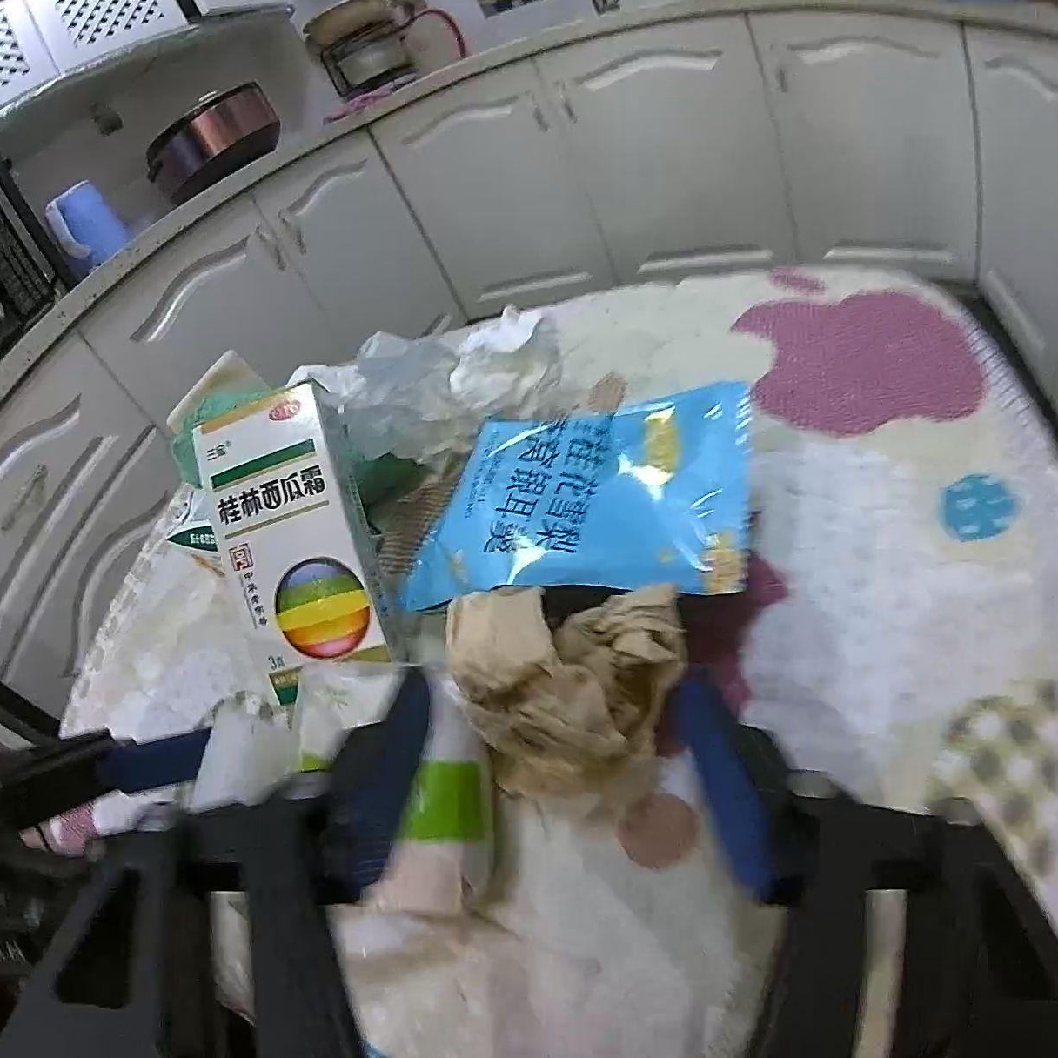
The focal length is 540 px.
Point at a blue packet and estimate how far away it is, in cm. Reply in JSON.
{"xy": [630, 498], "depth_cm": 15.9}
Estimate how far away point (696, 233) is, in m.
1.065
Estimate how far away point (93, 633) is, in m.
0.567
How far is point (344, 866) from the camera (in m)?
0.065
